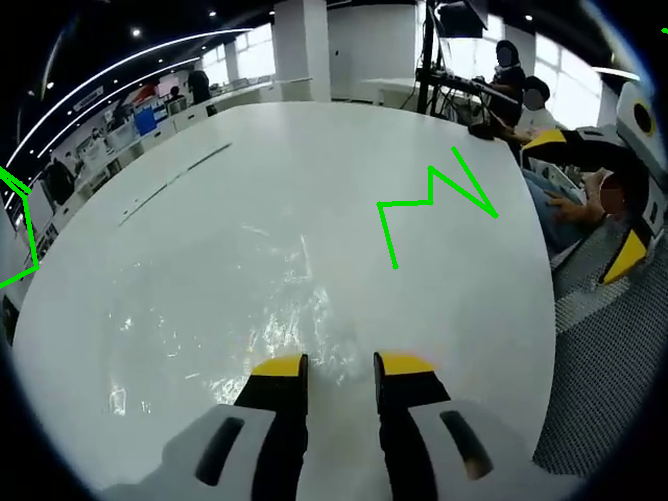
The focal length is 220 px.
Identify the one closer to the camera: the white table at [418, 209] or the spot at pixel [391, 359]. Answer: the spot at pixel [391, 359]
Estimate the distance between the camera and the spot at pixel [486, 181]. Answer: about 274 millimeters
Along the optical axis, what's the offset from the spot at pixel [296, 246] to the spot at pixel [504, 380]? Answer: about -91 millimeters
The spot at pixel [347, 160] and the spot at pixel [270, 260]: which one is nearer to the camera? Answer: the spot at pixel [270, 260]
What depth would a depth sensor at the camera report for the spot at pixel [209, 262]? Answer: about 182 millimeters
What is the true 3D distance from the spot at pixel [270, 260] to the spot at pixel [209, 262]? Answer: about 64 millimeters
